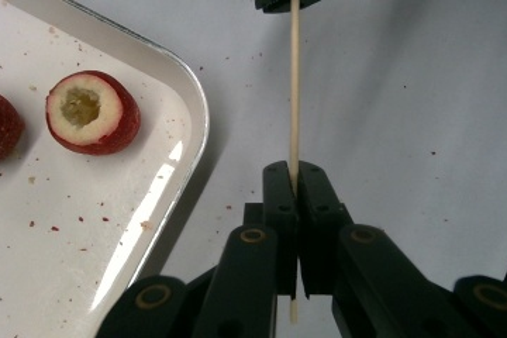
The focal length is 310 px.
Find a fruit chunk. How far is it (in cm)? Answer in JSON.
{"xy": [92, 109], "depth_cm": 11.0}
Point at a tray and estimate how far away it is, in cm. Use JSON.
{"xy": [65, 213], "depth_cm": 12.1}
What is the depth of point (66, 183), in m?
0.12
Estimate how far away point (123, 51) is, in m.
0.12
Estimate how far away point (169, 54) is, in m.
0.11
